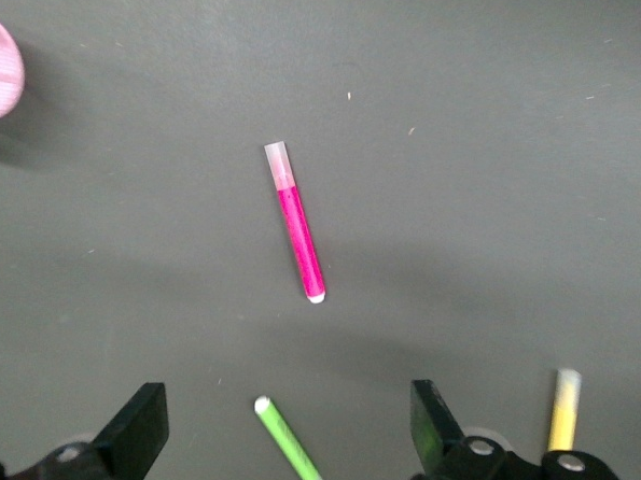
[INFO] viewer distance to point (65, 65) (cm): 31.0
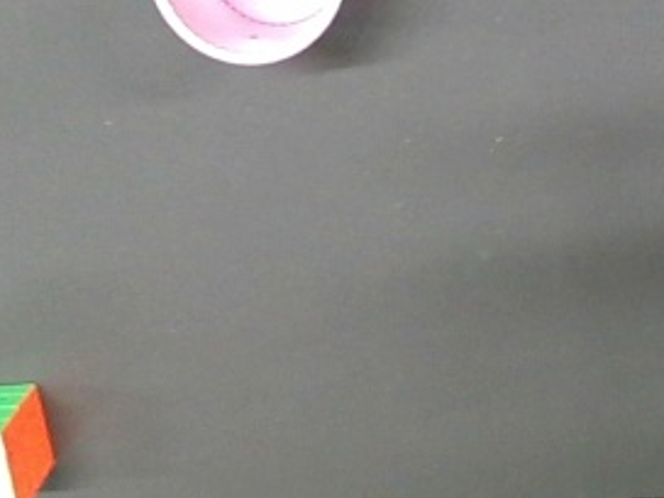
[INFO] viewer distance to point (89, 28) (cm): 53.8
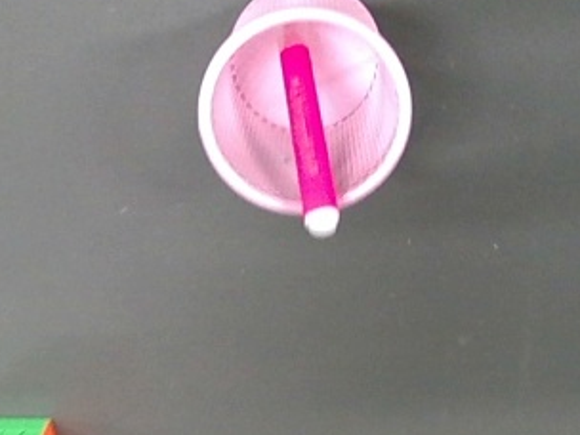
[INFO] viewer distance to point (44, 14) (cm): 39.6
